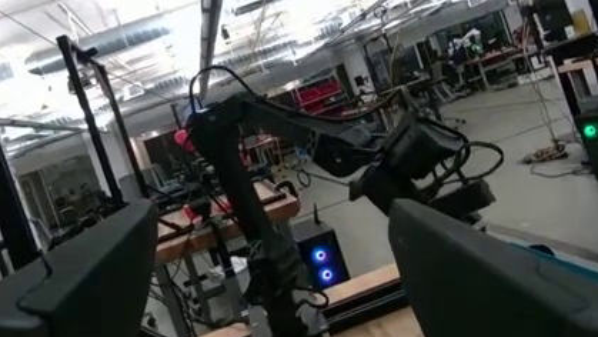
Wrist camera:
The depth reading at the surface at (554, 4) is three hundred sixty centimetres.
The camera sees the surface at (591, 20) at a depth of three hundred forty-eight centimetres.
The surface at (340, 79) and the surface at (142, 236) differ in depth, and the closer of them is the surface at (142, 236).
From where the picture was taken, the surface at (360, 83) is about five hundred seventy-three centimetres away.
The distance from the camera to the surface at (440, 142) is fifty-seven centimetres.
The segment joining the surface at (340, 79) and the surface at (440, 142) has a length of five hundred twenty-eight centimetres.
